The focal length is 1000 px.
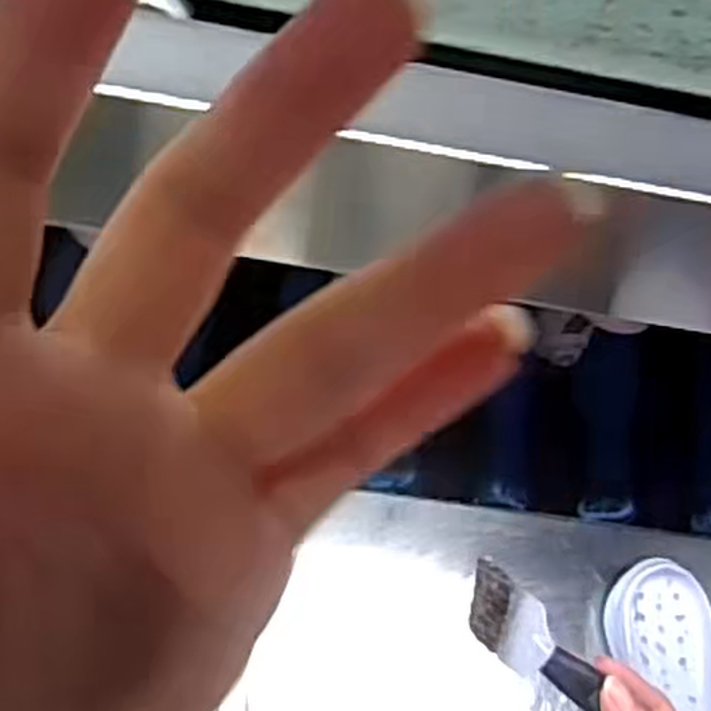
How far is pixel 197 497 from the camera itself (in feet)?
0.468

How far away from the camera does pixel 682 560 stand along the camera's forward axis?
74.0 centimetres

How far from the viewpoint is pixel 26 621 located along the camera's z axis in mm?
131

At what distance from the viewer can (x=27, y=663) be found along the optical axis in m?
0.133

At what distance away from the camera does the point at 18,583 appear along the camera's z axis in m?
0.129

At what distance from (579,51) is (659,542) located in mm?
437

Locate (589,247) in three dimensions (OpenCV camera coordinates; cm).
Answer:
(19.5, -8.6, 86.4)

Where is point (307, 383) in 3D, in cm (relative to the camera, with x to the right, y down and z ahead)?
(-0.7, 0.4, 14.2)

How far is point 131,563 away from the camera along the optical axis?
0.459ft

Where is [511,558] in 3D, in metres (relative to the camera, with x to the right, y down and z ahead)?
(0.116, 0.155, 0.744)

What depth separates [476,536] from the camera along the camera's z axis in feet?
2.440

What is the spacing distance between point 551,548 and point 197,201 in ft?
2.141

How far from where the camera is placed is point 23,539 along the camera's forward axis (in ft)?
0.419

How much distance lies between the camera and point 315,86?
138 mm

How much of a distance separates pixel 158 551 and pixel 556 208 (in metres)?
0.760
